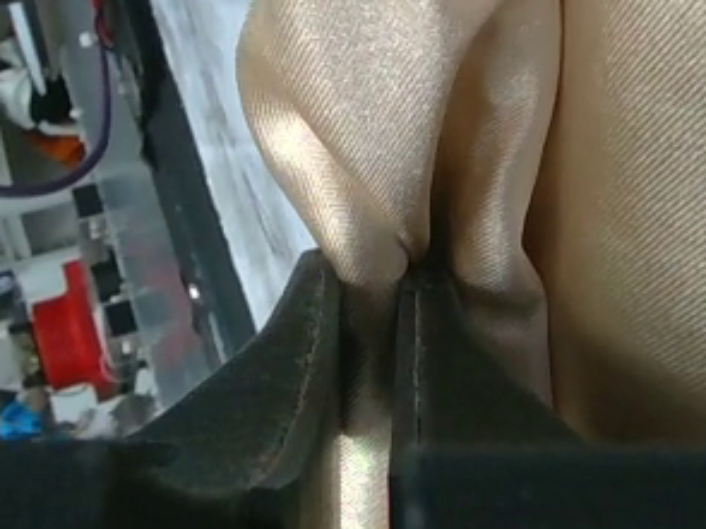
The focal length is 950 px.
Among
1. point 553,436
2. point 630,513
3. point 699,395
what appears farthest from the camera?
point 699,395

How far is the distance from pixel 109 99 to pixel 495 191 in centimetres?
47.4

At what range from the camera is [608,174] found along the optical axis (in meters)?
0.107

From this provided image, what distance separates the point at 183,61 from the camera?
355mm

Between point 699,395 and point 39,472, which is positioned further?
point 699,395

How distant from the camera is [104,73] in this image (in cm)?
56.0

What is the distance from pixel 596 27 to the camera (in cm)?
9.9

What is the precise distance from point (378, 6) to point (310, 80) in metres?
0.014

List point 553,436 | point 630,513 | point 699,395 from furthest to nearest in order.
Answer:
1. point 699,395
2. point 553,436
3. point 630,513

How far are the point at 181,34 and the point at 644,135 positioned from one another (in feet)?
0.886

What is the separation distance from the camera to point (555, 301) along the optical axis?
4.94 inches

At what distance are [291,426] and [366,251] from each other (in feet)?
0.132

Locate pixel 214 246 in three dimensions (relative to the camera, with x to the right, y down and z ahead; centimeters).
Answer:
(-5.6, -0.8, 39.1)

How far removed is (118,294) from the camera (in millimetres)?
958

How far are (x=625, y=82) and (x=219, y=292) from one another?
12.85 inches

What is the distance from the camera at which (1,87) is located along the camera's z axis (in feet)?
7.211

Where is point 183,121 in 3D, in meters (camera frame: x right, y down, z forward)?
(-0.069, -0.059, 0.388)

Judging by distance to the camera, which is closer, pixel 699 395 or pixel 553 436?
pixel 553 436

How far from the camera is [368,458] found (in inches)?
4.77

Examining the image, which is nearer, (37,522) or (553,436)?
(37,522)

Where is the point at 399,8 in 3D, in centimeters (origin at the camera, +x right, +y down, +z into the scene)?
(0.5, -2.7, 9.7)

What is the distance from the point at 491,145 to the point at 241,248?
9.46 inches

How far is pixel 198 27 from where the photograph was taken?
1.020ft
